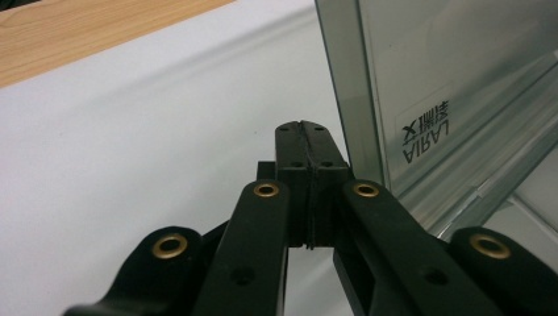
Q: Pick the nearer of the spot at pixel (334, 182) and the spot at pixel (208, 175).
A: The spot at pixel (334, 182)
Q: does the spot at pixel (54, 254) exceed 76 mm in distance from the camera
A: Yes
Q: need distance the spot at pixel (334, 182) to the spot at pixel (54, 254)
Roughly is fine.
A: Roughly 121 mm
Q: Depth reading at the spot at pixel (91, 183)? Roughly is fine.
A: Roughly 136 mm
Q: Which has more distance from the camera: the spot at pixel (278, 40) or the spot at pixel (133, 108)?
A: The spot at pixel (278, 40)
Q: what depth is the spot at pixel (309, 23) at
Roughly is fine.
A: Roughly 206 mm
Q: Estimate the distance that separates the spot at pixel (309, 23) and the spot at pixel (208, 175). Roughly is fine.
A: Roughly 136 mm
